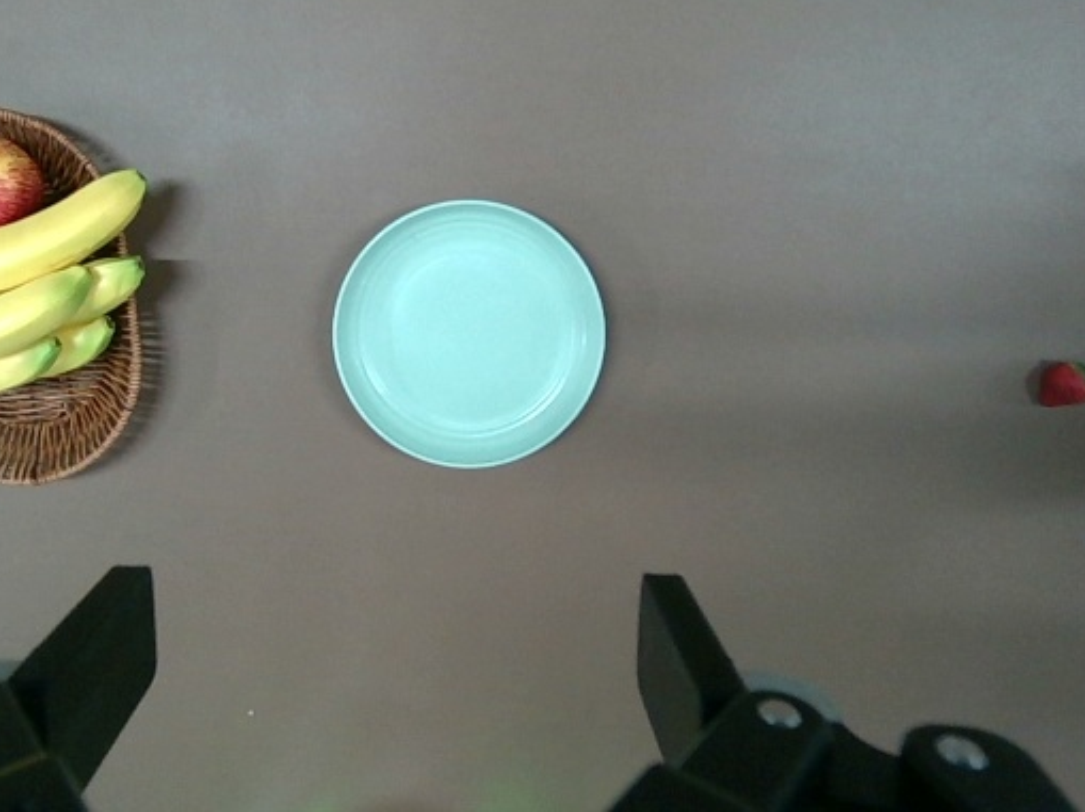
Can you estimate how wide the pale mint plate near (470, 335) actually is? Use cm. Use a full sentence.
Measured across, the pale mint plate near (470, 335) comes to 20 cm.
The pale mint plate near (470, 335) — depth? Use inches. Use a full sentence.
Seen from the camera, the pale mint plate near (470, 335) lies at a depth of 25 in.
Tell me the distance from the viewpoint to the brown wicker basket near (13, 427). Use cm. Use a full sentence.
From where the picture was taken, the brown wicker basket near (13, 427) is about 64 cm away.
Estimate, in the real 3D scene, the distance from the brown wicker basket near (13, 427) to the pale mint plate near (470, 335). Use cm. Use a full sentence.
The distance separating the brown wicker basket near (13, 427) and the pale mint plate near (470, 335) is roughly 36 cm.
